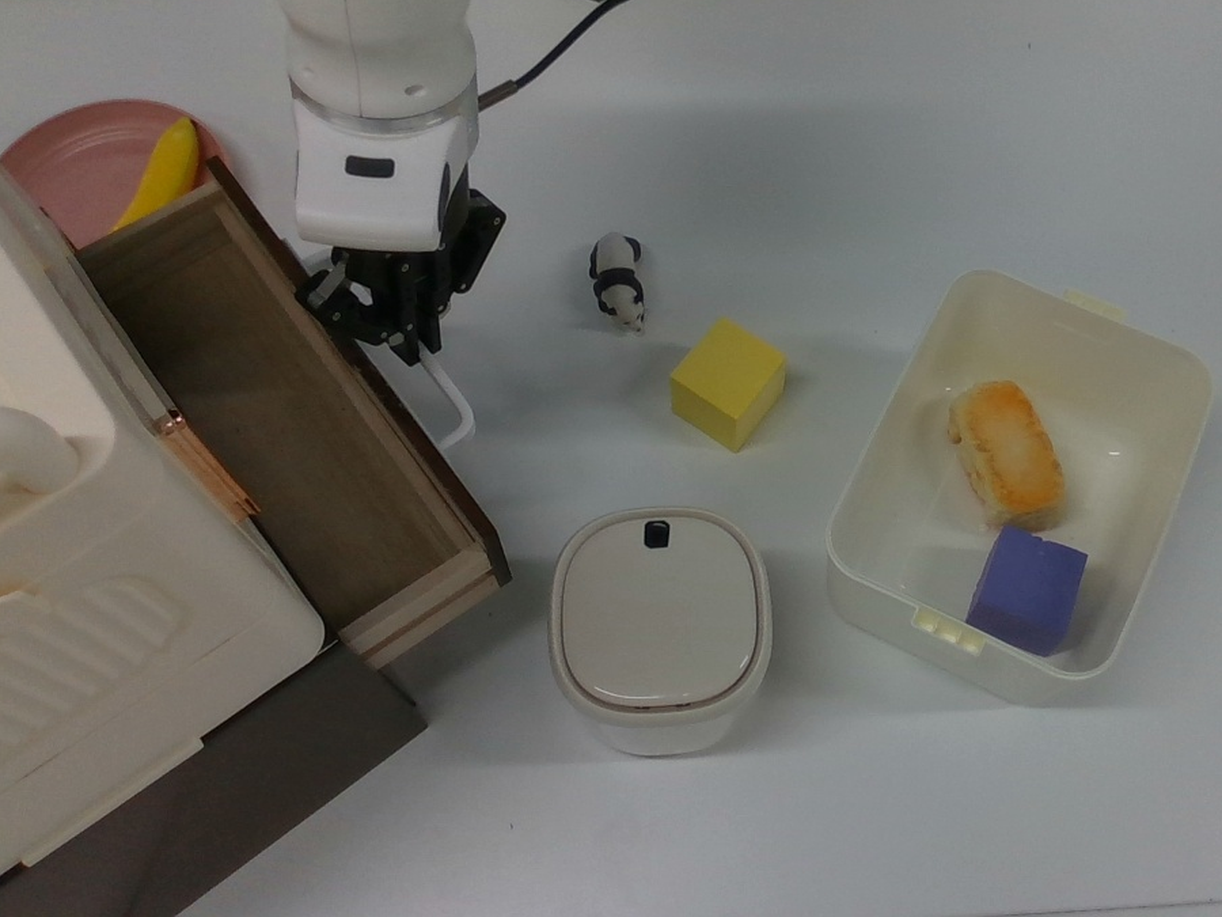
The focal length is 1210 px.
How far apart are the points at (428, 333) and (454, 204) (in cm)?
14.2
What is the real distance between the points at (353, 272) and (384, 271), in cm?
2.1
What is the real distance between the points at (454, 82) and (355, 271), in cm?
14.2
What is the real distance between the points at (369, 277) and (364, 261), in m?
0.01
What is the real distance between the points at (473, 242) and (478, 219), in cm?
1.5
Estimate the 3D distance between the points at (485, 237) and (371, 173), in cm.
16.3
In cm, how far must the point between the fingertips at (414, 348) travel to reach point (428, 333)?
2.0
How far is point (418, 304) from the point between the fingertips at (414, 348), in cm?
3.8
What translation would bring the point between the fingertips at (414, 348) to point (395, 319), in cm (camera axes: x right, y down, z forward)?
0.5, -1.3, -5.8
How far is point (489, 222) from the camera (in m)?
0.71
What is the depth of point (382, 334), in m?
0.71
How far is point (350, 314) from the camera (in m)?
0.68
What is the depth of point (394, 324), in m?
0.71
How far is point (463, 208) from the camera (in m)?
0.65
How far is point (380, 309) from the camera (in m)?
0.72
